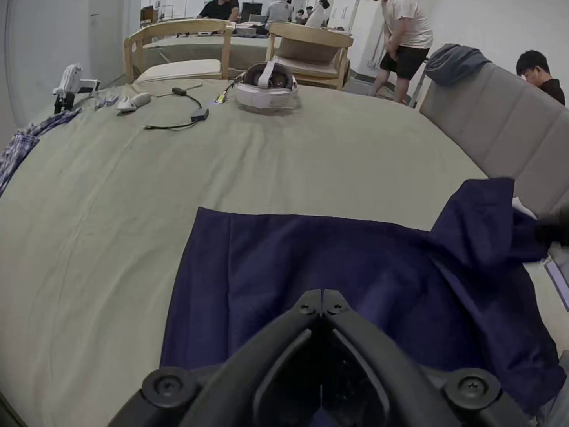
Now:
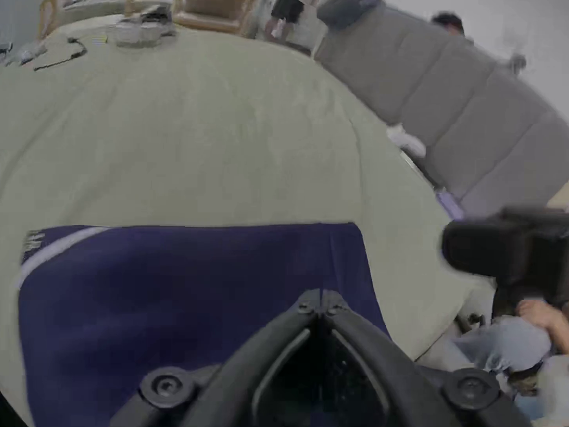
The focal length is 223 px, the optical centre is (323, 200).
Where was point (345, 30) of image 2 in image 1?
[454, 87]
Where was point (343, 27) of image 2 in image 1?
[451, 84]
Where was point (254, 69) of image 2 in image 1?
[391, 144]
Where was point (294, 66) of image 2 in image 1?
[415, 131]
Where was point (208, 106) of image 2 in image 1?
[384, 208]
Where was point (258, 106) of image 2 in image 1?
[419, 201]
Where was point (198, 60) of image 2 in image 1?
[340, 137]
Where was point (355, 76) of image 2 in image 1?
[469, 137]
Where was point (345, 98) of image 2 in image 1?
[466, 166]
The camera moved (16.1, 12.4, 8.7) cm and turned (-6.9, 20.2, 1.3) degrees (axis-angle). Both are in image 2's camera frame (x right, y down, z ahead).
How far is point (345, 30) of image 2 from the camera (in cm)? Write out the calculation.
Match in image 1: (454, 87)
Lens distortion: too large to triangulate
Estimated depth ~ 77.8 cm
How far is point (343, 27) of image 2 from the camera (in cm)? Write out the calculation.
Match in image 1: (451, 84)
Lens distortion: too large to triangulate
Estimated depth ~ 76.9 cm
